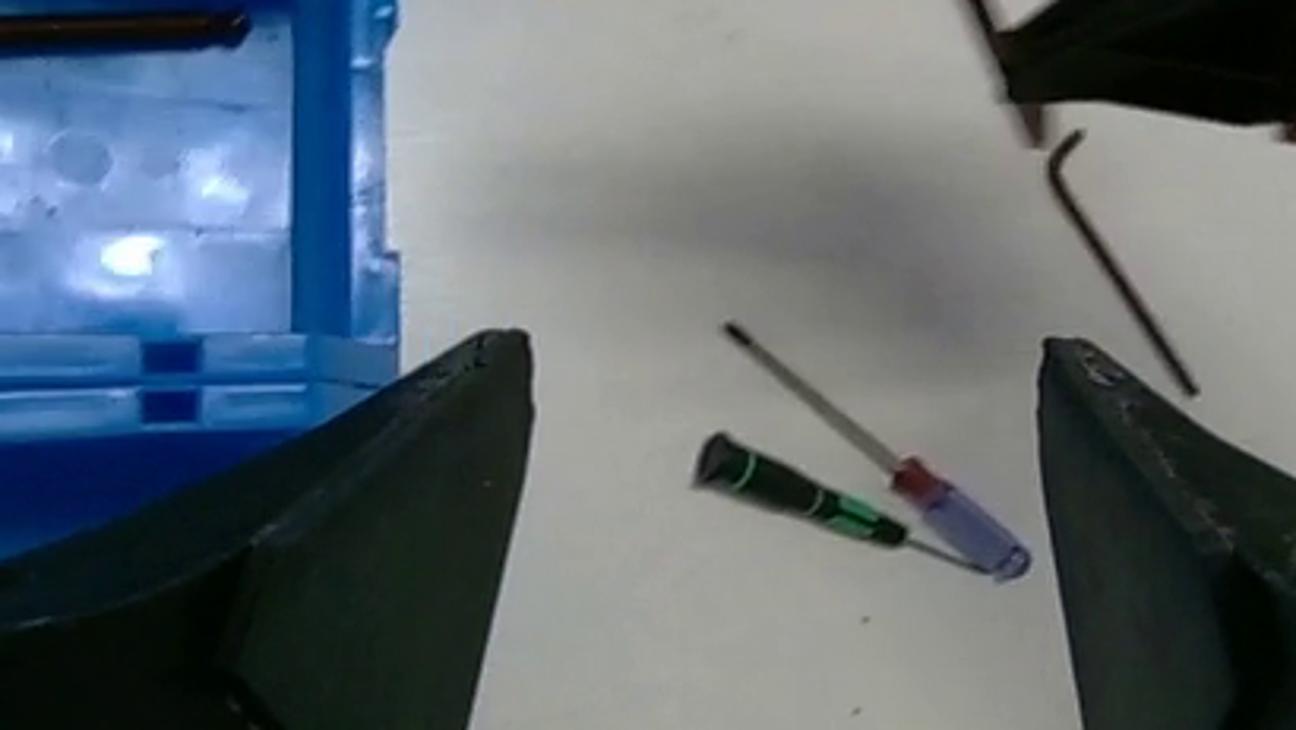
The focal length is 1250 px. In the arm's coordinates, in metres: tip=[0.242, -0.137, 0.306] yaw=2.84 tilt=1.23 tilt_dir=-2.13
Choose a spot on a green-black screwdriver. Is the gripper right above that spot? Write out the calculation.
Green-black screwdriver: at (731, 466)
Going straight down, the gripper lands at: (257, 480)
Offset right in the picture ≈ 0.161 m
Offset up in the picture ≈ 0.011 m
Picture right, in the arm's axes = (cos(yaw), sin(yaw)) = (cos(2.84), sin(2.84)) = (-0.955, 0.297)
Picture up, in the arm's axes = (-sin(yaw), cos(yaw)) = (-0.297, -0.955)
Move = offset right × picture right + offset up × picture up = 0.161 × (-0.955, 0.297) + 0.011 × (-0.297, -0.955) = (-0.157, 0.037) m
New position = tip + move = (0.242, -0.137) + (-0.157, 0.037) = (0.085, -0.100) m
Distance to move = √((-0.157)² + 0.037²) = 0.161 m
Lined up (within 0.02 m)? 0.161 ≥ 0.02, so no
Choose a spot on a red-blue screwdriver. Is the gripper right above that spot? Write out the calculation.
Red-blue screwdriver: at (949, 510)
Going straight down, the gripper lands at: (257, 480)
Offset right in the picture ≈ 0.269 m
Offset up in the picture ≈ -0.002 m
Picture right, in the arm's axes = (cos(yaw), sin(yaw)) = (cos(2.84), sin(2.84)) = (-0.955, 0.297)
Picture up, in the arm's axes = (-sin(yaw), cos(yaw)) = (-0.297, -0.955)
Move = offset right × picture right + offset up × picture up = 0.269 × (-0.955, 0.297) + (-0.002) × (-0.297, -0.955) = (-0.256, 0.082) m
New position = tip + move = (0.242, -0.137) + (-0.256, 0.082) = (-0.014, -0.055) m
Distance to move = √((-0.256)² + 0.082²) = 0.269 m
Lined up (within 0.02 m)? 0.269 ≥ 0.02, so no
